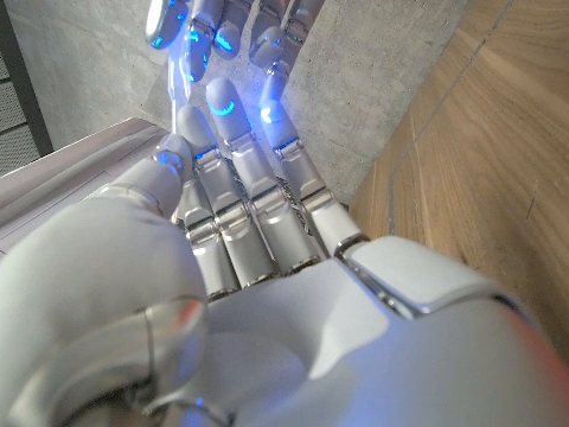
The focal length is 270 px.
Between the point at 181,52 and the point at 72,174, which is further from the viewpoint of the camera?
the point at 72,174

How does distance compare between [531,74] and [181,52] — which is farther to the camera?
[531,74]

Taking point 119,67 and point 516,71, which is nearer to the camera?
point 516,71

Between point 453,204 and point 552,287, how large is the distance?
0.174 m

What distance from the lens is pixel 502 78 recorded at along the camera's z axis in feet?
1.288

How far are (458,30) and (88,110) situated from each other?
4.496 ft

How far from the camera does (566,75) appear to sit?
0.288 meters

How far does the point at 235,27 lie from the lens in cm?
16.7

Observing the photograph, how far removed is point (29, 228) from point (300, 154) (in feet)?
2.349

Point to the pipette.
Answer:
(173, 88)

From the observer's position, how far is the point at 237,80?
34.63 inches

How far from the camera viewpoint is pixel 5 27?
98.4 cm

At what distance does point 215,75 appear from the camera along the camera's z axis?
890mm

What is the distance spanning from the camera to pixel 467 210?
33.4 cm

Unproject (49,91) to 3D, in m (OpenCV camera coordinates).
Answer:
(-1.104, -0.524, 1.136)

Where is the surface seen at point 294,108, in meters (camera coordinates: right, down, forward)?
(0.027, -0.313, 0.881)

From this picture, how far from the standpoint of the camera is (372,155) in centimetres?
89.5

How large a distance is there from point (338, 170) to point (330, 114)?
17.8 centimetres
